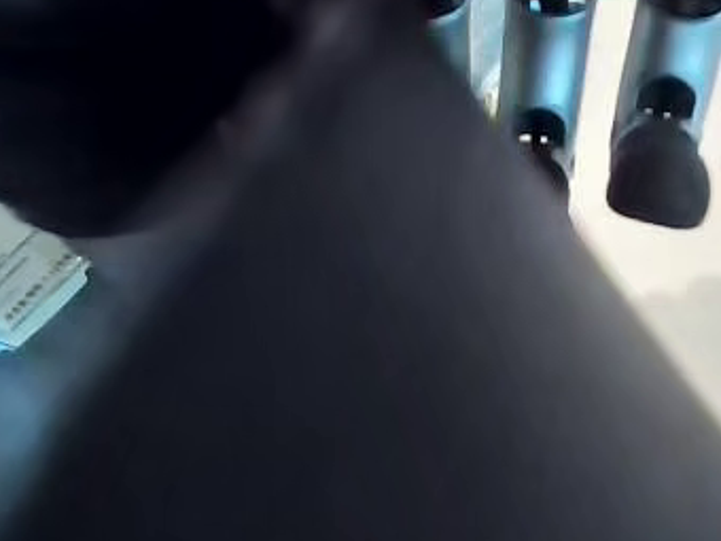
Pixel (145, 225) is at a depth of 75 mm.
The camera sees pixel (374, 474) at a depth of 67 mm.
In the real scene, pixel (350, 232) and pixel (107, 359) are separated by 27 mm, point to point.
